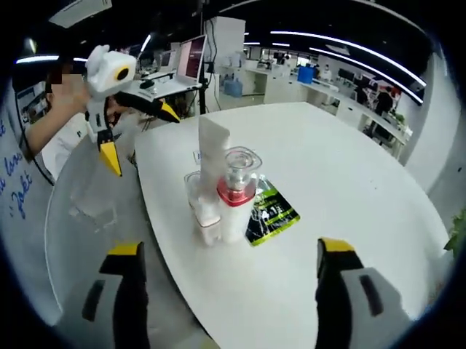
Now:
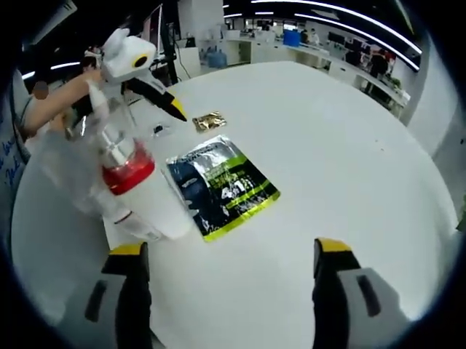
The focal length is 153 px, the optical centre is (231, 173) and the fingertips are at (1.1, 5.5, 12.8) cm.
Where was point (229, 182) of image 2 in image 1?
[266, 207]
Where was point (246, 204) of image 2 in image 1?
[278, 223]
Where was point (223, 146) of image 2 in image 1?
[260, 180]
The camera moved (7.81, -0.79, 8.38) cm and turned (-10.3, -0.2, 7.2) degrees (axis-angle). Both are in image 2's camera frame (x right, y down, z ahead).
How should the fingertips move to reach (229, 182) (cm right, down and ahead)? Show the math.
Match in image 1: (266, 207)
Lens distortion: small
Without the rotation = (266, 207) rotated by (10.3, 0.2, -7.2) degrees = (268, 174)
Shift in x = 268 - 229 = 39 px
Pixels from centre = 268 - 231 = 37 px
Depth = (focal length * move right - pixels from centre * move ahead) / shift = (153 * 7.81 - 37 * 8.38) / 39 = (1194.93 - 310.06) / 39 = 884.87 / 39 = 22.7 cm
Right of the camera = (x - centre x) * depth / focal length = (229 - 231) * 22.7 / 153 = -0.3 cm
Down from the camera = (y - centre y) * depth / focal length = (182 - 173) * 22.7 / 153 = 1.3 cm
Offset = (right, down, depth) - fingertips = (-0.3, 1.3, 22.7) - (1.1, 5.5, 12.8) = (-1.4, -4.2, 9.9) cm
Between the fingers? no
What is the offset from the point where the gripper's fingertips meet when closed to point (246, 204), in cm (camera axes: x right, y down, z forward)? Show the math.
Match in image 1: (278, 223)
Lens distortion: too large to triangulate
Estimated depth ≈ 19.6 cm
Right of the camera = (x - centre x) * depth / focal length = (246 - 231) * 19.6 / 153 = 1.9 cm
Down from the camera = (y - centre y) * depth / focal length = (204 - 173) * 19.6 / 153 = 4.0 cm
Offset = (right, down, depth) - fingertips = (1.9, 4.0, 19.6) - (1.1, 5.5, 12.8) = (0.8, -1.5, 6.8) cm
Between the fingers? no
